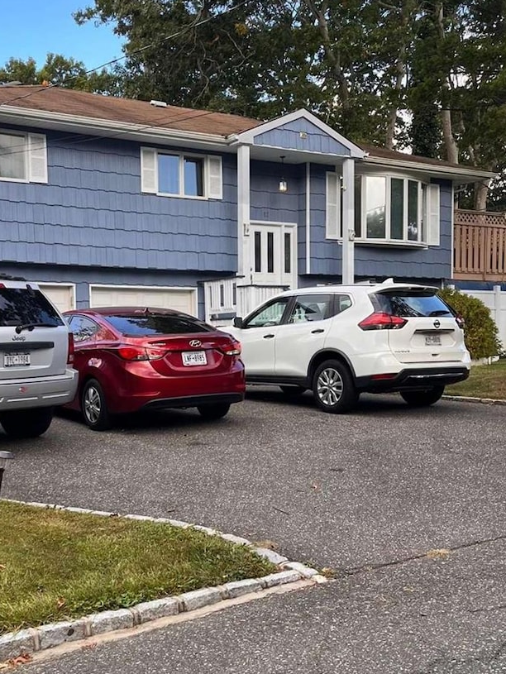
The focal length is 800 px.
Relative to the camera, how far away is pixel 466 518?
20.8 feet

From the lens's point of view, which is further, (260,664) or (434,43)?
(434,43)

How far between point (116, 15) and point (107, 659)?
112ft

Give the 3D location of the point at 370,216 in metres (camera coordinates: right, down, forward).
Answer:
(3.34, -3.42, 23.58)

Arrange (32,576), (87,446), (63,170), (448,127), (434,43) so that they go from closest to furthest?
(32,576) < (87,446) < (63,170) < (434,43) < (448,127)

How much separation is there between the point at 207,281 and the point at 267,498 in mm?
14248

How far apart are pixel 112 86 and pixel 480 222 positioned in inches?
701

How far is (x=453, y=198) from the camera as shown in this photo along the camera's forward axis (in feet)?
86.8

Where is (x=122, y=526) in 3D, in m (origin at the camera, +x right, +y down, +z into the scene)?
(-0.94, 1.37, 5.67)

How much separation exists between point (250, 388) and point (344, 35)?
19933 millimetres

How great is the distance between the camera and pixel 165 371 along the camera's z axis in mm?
9637

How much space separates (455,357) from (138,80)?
26.1 meters

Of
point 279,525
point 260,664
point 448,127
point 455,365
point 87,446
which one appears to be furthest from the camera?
point 448,127

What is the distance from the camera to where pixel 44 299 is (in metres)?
8.92

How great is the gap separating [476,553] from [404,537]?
548mm

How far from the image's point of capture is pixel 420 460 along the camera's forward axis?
841 centimetres

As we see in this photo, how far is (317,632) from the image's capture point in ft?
13.7

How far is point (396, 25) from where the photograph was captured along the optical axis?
30481 millimetres

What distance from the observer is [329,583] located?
16.1 feet

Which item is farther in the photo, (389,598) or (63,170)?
(63,170)

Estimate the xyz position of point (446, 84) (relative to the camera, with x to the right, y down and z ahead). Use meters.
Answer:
(5.37, -7.03, 23.57)

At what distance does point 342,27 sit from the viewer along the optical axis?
3166 centimetres
